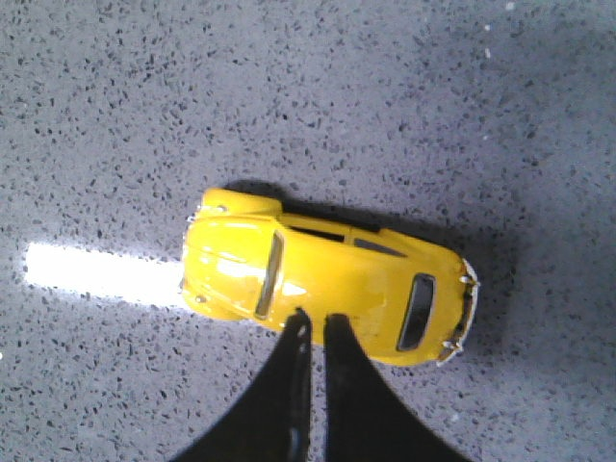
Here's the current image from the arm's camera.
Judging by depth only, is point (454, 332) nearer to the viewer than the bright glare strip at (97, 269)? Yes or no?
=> yes
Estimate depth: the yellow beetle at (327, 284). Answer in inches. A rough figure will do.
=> 6 inches
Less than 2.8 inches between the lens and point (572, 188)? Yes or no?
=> no
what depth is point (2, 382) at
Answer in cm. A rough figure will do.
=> 20 centimeters
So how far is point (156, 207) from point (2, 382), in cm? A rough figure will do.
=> 10 centimeters
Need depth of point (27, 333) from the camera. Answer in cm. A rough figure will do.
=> 20 centimeters
